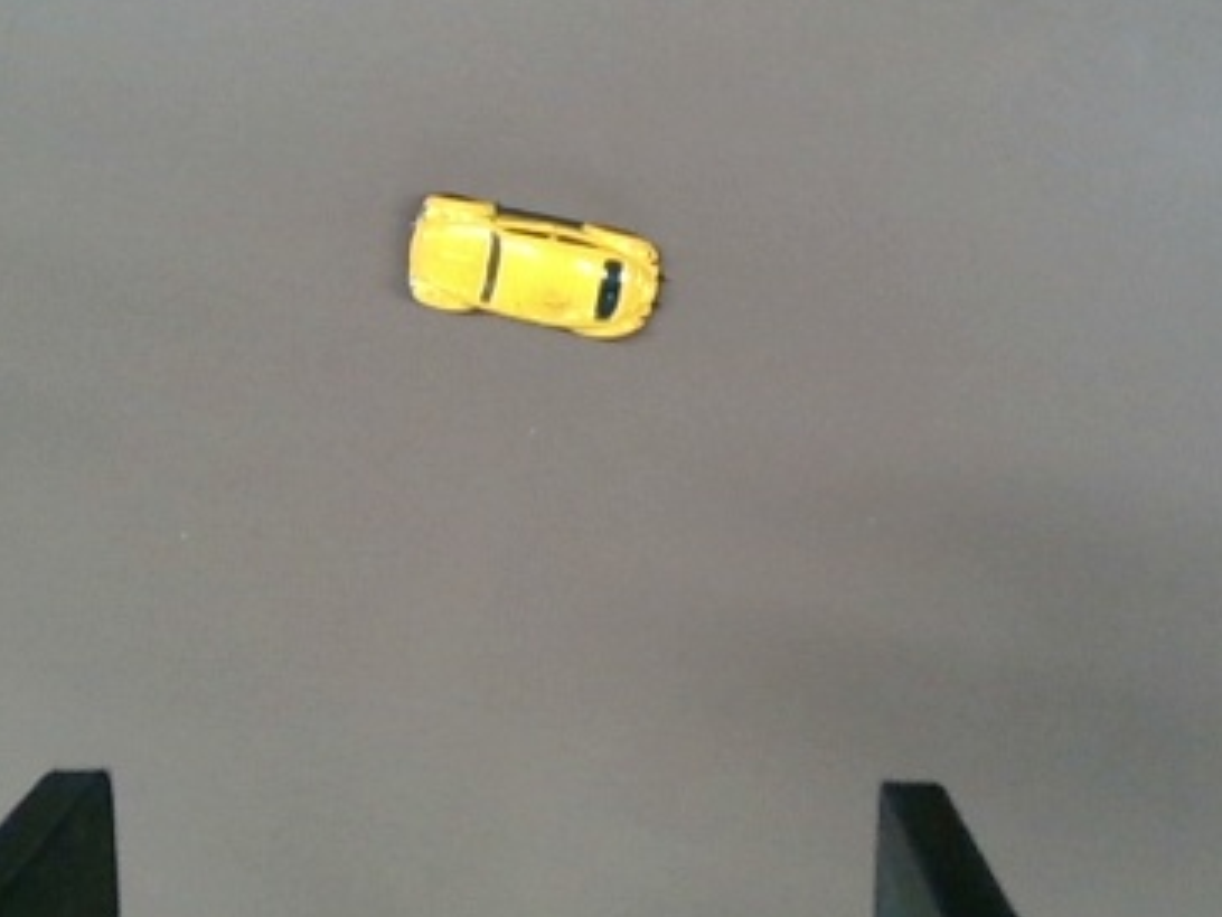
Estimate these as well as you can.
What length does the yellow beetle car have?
107 mm
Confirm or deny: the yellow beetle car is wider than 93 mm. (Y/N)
N
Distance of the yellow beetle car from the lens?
544 mm
